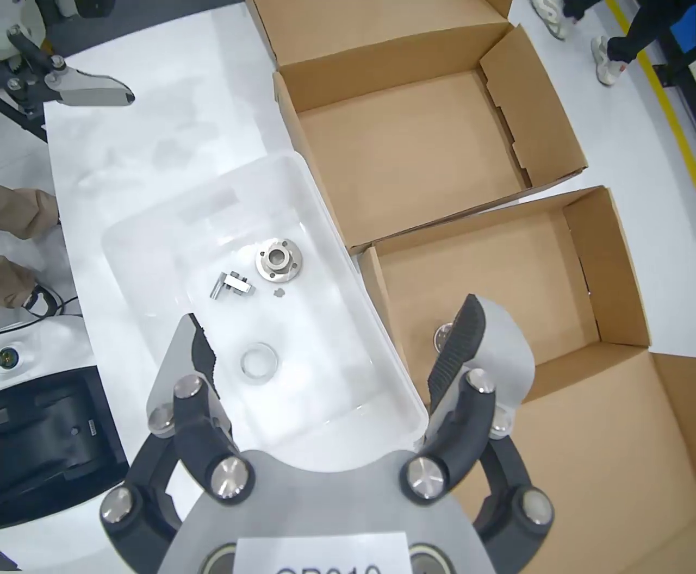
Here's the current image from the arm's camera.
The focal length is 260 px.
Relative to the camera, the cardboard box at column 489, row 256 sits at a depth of 0.354 meters.
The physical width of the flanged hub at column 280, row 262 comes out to 0.057 meters.
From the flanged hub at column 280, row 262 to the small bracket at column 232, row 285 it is 0.063 meters.
